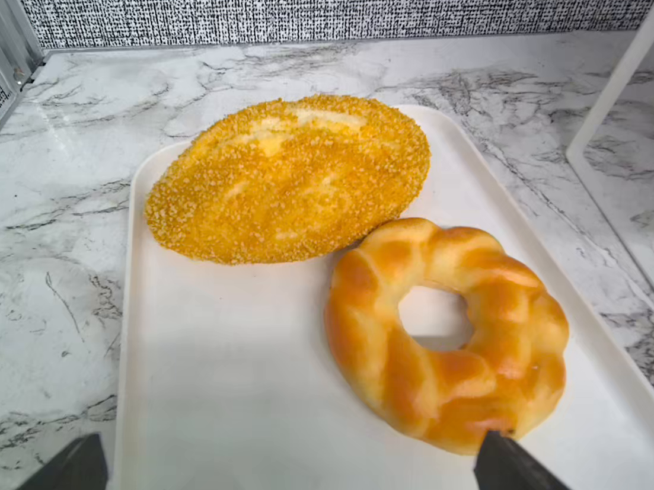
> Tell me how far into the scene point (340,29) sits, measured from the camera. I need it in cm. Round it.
40
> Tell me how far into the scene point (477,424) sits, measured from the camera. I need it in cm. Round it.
16
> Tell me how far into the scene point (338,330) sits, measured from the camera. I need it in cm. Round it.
18
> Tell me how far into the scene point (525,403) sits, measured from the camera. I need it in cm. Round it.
17
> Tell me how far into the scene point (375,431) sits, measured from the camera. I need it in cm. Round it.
17
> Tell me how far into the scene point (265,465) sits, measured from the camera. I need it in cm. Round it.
16
